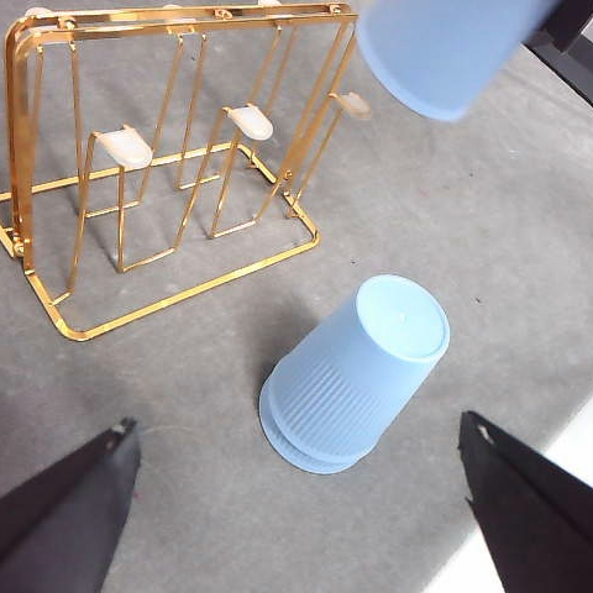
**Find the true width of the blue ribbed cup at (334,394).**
7.0 cm

